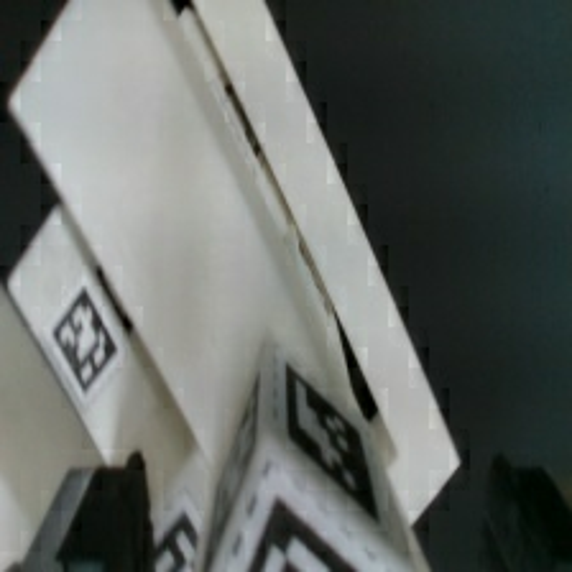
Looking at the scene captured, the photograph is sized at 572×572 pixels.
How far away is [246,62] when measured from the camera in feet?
0.463

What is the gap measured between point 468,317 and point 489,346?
14 mm

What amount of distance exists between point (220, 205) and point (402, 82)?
0.117m

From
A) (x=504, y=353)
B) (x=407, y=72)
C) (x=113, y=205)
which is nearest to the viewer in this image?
(x=113, y=205)

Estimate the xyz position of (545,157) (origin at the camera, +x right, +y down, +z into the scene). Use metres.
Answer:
(0.120, -0.033, 0.190)

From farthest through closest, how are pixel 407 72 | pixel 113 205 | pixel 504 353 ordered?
pixel 504 353 → pixel 407 72 → pixel 113 205

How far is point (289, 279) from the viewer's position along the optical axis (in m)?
0.097

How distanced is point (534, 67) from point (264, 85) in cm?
12.8

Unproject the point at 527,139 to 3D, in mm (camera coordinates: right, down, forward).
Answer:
(110, -37, 188)

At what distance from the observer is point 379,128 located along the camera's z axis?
0.603ft

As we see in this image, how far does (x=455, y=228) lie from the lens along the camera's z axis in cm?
19.2

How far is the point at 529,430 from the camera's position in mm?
209

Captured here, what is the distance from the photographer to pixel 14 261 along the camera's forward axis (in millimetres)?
187

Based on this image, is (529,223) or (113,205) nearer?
(113,205)

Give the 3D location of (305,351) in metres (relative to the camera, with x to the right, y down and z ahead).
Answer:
(0.004, 0.009, 0.096)

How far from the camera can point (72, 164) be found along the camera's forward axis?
0.091 m

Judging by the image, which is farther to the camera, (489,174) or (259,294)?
(489,174)

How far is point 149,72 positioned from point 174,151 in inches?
0.43

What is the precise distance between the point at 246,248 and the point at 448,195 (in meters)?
0.129

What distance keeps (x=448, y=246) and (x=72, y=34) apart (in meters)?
0.163

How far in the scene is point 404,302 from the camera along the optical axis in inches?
7.72

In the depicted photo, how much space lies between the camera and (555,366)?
0.205 m
